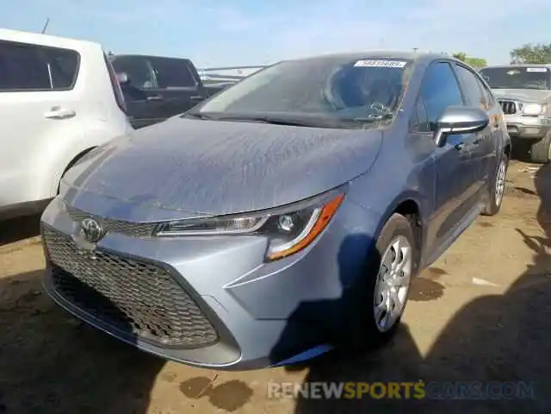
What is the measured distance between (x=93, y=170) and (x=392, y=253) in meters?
1.53

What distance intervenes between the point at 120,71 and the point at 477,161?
17.2 feet

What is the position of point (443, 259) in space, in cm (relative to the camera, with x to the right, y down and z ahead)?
(130, 40, 374)

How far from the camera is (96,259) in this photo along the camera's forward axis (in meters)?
2.01

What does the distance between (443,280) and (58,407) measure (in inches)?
97.5

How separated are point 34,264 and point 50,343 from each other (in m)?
1.20

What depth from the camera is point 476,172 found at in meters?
3.55

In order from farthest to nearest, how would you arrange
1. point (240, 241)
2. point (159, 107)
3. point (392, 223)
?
point (159, 107) > point (392, 223) > point (240, 241)

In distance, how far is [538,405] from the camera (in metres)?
2.14

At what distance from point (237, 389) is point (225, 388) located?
56 mm

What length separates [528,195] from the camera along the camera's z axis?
5789 mm

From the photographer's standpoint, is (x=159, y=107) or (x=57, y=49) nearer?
(x=57, y=49)

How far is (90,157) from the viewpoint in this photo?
264cm

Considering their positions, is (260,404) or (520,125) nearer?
(260,404)

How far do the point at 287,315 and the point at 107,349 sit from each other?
116 centimetres

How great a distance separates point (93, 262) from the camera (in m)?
2.03

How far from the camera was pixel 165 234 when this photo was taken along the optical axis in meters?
1.87

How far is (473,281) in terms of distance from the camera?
3.35m

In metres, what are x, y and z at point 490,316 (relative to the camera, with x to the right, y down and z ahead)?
(1.28, 0.65, 2.88)

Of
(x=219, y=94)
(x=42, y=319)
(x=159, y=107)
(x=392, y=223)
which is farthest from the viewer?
(x=159, y=107)

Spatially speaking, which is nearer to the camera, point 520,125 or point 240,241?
point 240,241

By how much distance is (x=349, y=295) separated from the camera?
2025mm

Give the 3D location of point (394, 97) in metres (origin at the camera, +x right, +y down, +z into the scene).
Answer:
(0.67, -0.61, 2.72)
